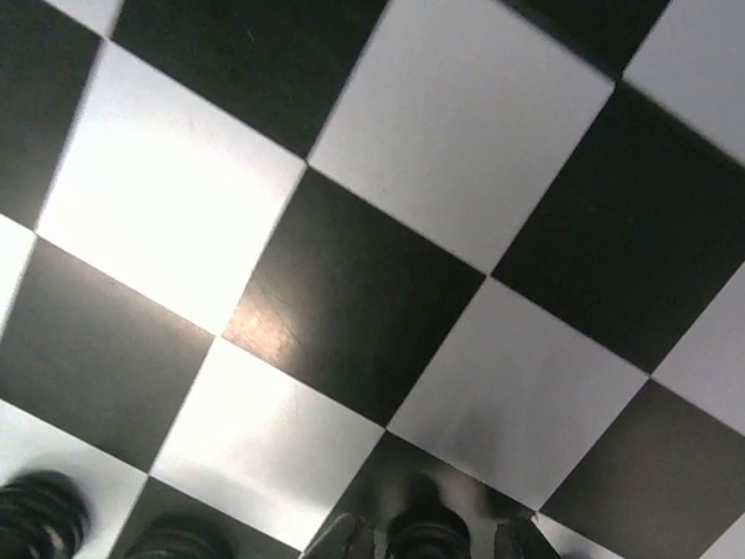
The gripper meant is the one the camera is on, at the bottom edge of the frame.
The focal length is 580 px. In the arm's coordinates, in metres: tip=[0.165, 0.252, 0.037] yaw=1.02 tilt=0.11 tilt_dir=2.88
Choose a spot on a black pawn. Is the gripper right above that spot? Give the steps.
Black pawn: at (30, 523)
Going straight down, the gripper lands at: (441, 528)
Offset right in the picture ≈ -0.072 m
Offset up in the picture ≈ 0.001 m
Picture right, in the arm's axes = (cos(yaw), sin(yaw)) = (cos(1.02), sin(1.02)) = (0.523, 0.852)
Picture up, in the arm's axes = (-sin(yaw), cos(yaw)) = (-0.852, 0.523)
Move = offset right × picture right + offset up × picture up = -0.072 × (0.523, 0.852) + 0.001 × (-0.852, 0.523) = (-0.039, -0.061) m
Target = tip + move = (0.165, 0.252) + (-0.039, -0.061) = (0.126, 0.191) m
Length of the move = √((-0.039)² + (-0.061)²) = 0.072 m
Lined up (within 0.02 m)? 0.072 ≥ 0.02, so no
